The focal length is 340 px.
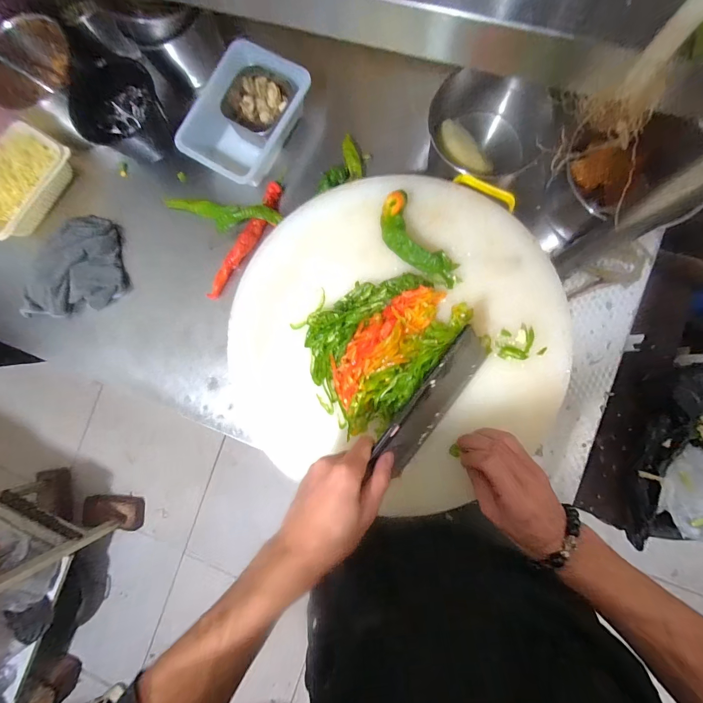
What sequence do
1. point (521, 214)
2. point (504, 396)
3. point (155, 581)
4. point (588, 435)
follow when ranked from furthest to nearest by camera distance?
point (155, 581)
point (521, 214)
point (588, 435)
point (504, 396)

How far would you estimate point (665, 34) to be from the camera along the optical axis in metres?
0.18

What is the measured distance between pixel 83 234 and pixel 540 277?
72.5 centimetres

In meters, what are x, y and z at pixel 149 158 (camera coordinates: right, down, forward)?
(-0.363, -0.347, 0.604)

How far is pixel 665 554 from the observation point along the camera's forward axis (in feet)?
3.91

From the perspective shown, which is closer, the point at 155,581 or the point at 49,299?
the point at 49,299

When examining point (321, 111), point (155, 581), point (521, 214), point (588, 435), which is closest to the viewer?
point (588, 435)

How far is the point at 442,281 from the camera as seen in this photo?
410 millimetres

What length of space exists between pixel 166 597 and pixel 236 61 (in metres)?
1.72

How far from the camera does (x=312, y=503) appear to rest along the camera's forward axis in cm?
29.0

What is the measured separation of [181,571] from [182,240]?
136.4 cm

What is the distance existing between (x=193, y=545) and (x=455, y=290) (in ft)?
4.88

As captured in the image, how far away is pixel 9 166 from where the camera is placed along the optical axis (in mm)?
586

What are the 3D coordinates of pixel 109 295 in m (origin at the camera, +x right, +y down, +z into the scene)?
(-0.419, -0.097, 0.583)

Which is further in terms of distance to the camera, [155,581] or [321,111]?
[155,581]

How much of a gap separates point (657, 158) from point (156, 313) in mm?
753

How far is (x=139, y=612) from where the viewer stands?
134.2 centimetres

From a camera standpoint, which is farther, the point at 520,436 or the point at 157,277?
the point at 157,277

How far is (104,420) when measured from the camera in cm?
148.2

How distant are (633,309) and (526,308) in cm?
23.2

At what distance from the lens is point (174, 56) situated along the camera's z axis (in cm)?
56.4

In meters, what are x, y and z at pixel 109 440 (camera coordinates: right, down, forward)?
(-1.058, 0.389, 1.468)

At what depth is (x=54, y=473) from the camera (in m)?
1.40
